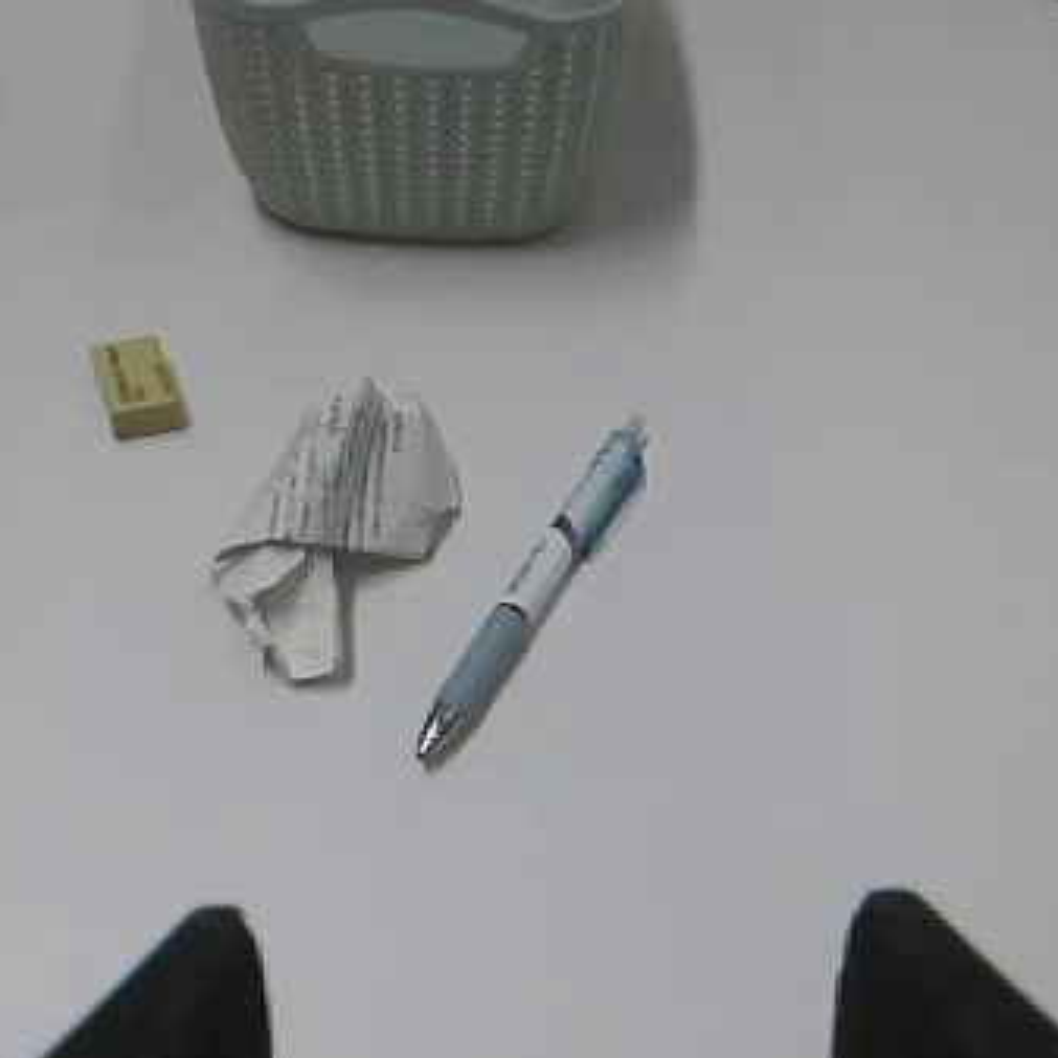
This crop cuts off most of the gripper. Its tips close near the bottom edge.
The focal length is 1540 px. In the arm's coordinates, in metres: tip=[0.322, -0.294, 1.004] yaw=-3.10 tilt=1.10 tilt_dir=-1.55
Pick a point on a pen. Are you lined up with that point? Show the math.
Pen: pixel (616, 472)
Going straight down, the gripper lands: below the image
Offset right in the image ≈ 0.033 m
Offset up in the image ≈ 0.286 m
Image right, in the arm's axes = (cos(yaw), sin(yaw)) = (cos(-3.10), sin(-3.10)) = (-0.999, -0.042)
Image up, in the arm's axes = (-sin(yaw), cos(yaw)) = (0.042, -0.999)
Move = offset right × image right + offset up × image up = 0.033 × (-0.999, -0.042) + 0.286 × (0.042, -0.999) = (-0.021, -0.287) m
Target = tip + move = (0.322, -0.294) + (-0.021, -0.287) = (0.301, -0.581) m
Length of the move = √((-0.021)² + (-0.287)²) = 0.288 m
Lined up (within 0.02 m)? 0.288 ≥ 0.02, so no
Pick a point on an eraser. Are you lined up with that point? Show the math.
Eraser: pixel (136, 375)
Going straight down, the gripper lands: below the image
Offset right in the image ≈ -0.113 m
Offset up in the image ≈ 0.318 m
Image right, in the arm's axes = (cos(yaw), sin(yaw)) = (cos(-3.10), sin(-3.10)) = (-0.999, -0.042)
Image up, in the arm's axes = (-sin(yaw), cos(yaw)) = (0.042, -0.999)
Move = offset right × image right + offset up × image up = -0.113 × (-0.999, -0.042) + 0.318 × (0.042, -0.999) = (0.126, -0.313) m
Target = tip + move = (0.322, -0.294) + (0.126, -0.313) = (0.448, -0.607) m
Length of the move = √(0.126² + (-0.313)²) = 0.337 m
Lined up (within 0.02 m)? 0.337 ≥ 0.02, so no
